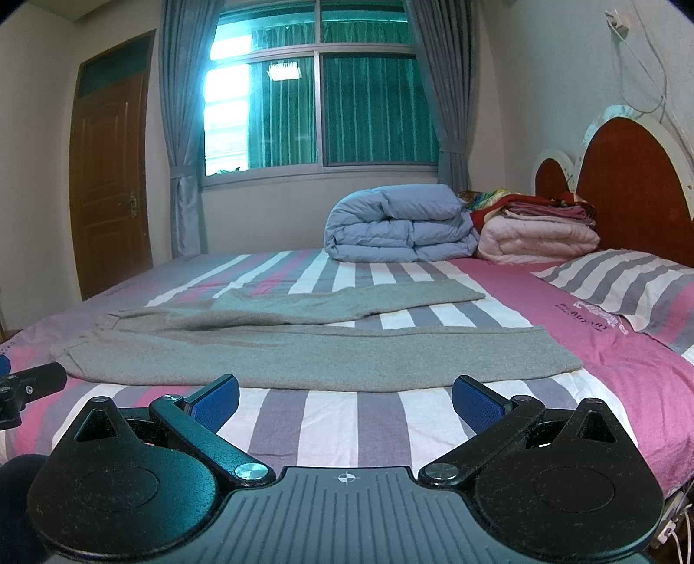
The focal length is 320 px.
the spot at (504,57) camera distance = 1.42 m
line length the spot at (443,65) to the spot at (600,147) = 1.14 m
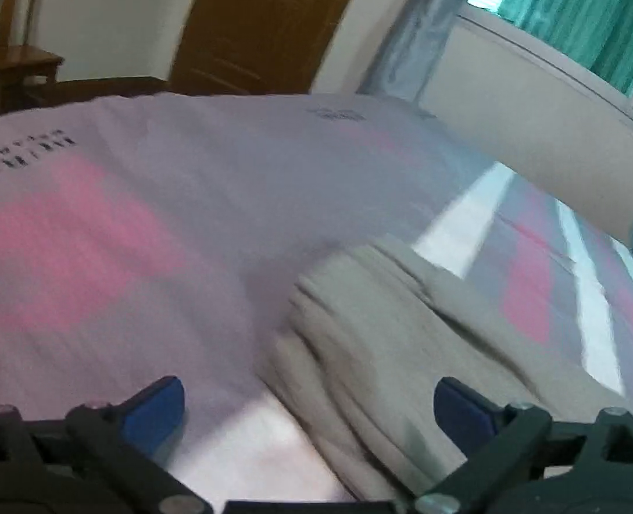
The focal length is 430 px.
the spot at (204,325) camera distance = 0.20 m
line length the spot at (58,39) to the spot at (204,325) = 1.74 m
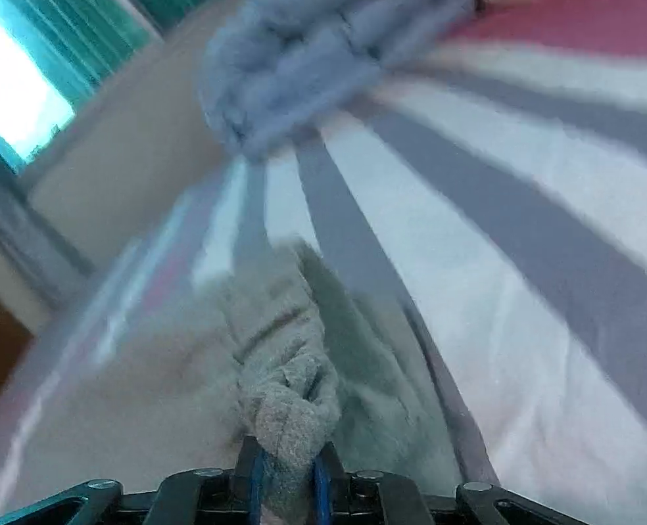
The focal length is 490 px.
the spot at (255,23) camera distance = 0.78 m
line length the spot at (365,35) to the spot at (37,251) = 1.37 m
